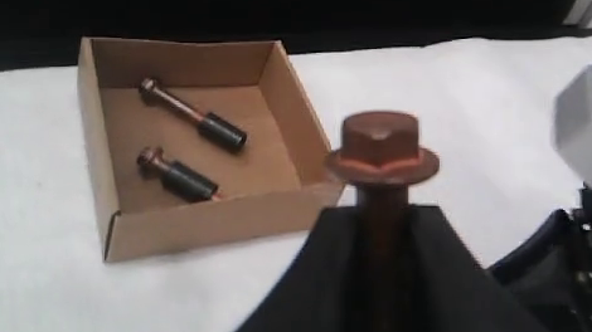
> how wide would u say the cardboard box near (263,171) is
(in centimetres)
about 15.3 centimetres
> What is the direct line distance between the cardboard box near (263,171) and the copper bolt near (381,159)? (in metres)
about 0.360 metres
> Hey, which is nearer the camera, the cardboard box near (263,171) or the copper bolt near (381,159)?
the copper bolt
